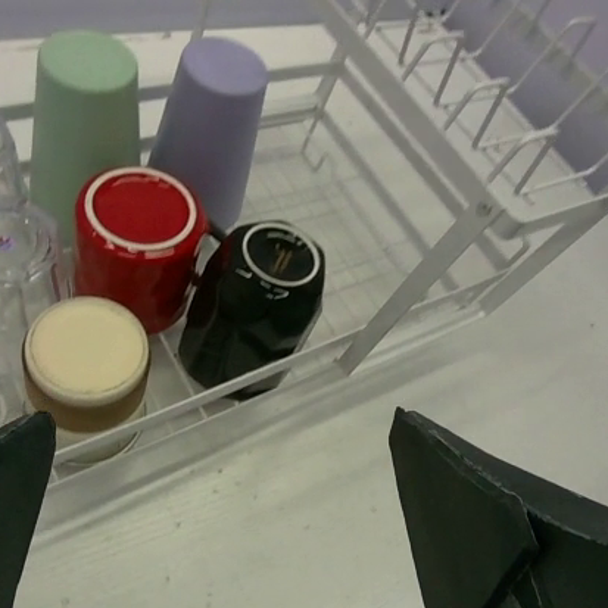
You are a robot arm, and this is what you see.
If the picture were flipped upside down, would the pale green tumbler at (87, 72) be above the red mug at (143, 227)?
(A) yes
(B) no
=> (B)
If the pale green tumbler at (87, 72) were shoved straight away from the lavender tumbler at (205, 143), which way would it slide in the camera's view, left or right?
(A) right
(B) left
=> (B)
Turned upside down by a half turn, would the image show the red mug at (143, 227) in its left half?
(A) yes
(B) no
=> (B)
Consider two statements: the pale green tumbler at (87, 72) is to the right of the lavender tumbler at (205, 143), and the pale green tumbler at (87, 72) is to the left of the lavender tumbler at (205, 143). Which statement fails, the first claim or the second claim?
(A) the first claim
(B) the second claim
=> (A)
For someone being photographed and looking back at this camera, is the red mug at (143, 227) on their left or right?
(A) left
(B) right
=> (B)
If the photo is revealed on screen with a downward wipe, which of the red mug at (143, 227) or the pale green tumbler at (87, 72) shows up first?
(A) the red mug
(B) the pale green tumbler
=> (B)
